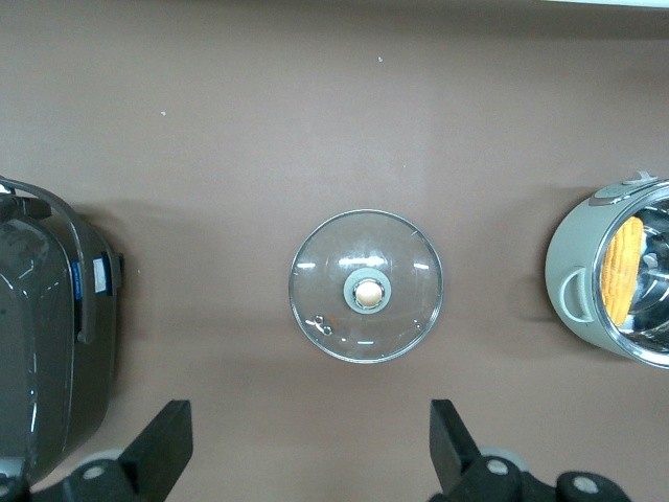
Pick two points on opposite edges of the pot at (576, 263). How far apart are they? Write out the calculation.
Physical span ≈ 22.6 cm
Opposite edges: (606, 186), (606, 349)
Span in pixels = 349 - 186 = 163 px
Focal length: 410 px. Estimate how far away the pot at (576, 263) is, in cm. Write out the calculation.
Depth = focal length * physical span / span in pixels = 410 * 22.6 / 163 = 56.8 cm
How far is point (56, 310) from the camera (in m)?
0.46
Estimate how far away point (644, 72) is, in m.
0.62
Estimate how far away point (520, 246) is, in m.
0.64
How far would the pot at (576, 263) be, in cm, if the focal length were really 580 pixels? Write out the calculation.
Depth = focal length * physical span / span in pixels = 580 * 22.6 / 163 = 80.4 cm
